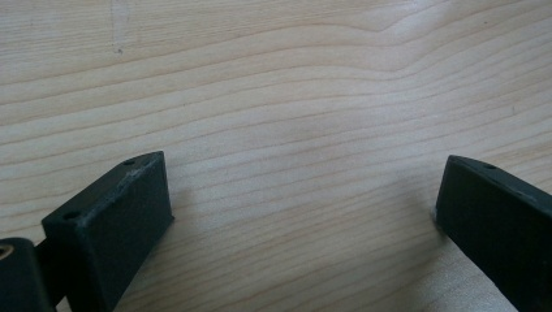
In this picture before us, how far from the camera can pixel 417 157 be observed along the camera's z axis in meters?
0.108

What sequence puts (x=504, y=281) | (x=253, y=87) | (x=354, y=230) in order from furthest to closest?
(x=253, y=87) → (x=354, y=230) → (x=504, y=281)

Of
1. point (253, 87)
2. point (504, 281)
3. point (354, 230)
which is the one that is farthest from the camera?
point (253, 87)

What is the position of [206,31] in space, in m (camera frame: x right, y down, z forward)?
(-0.033, -0.059, 0.134)

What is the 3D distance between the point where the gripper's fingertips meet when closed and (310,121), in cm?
2.2

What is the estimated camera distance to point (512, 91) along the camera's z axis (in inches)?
4.77

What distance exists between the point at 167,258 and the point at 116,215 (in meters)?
0.035

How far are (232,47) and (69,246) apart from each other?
0.103 meters

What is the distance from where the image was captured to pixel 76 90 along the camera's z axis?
0.120 metres

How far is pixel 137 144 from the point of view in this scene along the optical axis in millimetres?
110

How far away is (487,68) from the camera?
12.6 cm

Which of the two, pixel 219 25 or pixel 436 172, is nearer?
pixel 436 172

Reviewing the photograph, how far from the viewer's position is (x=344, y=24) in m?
0.137

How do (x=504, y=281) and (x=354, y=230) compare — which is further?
(x=354, y=230)

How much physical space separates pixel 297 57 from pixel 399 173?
6.7 centimetres

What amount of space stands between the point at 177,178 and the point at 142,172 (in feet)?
0.099

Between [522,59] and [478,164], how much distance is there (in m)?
0.091

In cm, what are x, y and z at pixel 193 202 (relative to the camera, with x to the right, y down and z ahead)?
(-3.0, 1.6, 10.1)

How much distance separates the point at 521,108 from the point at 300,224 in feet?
0.348

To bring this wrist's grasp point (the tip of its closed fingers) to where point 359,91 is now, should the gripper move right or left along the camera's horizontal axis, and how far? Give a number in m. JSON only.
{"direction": "right", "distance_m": 0.026}

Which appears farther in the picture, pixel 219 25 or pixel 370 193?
pixel 219 25

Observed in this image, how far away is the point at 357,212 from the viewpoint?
3.91 inches

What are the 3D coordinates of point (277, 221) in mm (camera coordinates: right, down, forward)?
(1, 23, 98)

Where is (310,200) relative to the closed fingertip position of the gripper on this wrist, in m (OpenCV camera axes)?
(0.003, 0.008, -0.013)

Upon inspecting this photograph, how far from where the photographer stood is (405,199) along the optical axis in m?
0.101

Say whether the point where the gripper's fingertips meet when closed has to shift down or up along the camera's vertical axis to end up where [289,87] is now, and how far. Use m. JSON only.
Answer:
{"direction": "up", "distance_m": 0.037}

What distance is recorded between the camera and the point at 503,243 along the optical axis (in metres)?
0.066
